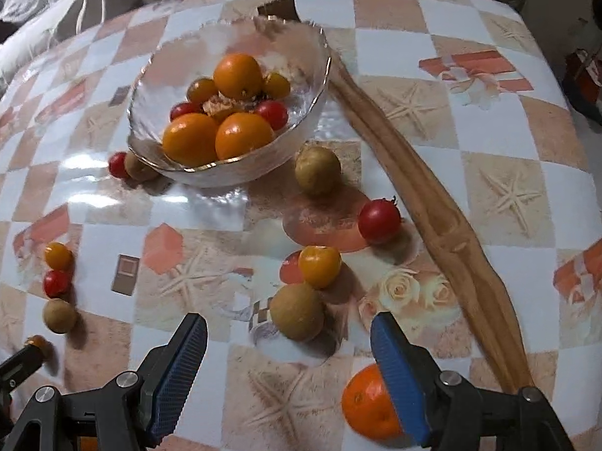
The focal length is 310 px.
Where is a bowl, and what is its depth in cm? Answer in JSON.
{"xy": [157, 102], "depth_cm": 17.7}
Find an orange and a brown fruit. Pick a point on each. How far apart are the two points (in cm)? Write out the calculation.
Orange: at (367, 406), depth ≈ 11.1 cm
Brown fruit: at (297, 312), depth ≈ 13.5 cm
Gap in the image plane ≈ 4.7 cm
Depth gap = 13.5 - 11.1 = 2.4 cm
Straight-line distance = √(gap in the image plane² + depth gap²) = √(4.7² + 2.4²) = 5.3 cm
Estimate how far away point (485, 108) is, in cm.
17.1
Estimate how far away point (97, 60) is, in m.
0.266
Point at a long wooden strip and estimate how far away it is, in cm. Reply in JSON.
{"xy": [424, 210], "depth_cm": 14.9}
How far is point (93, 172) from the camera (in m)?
0.209
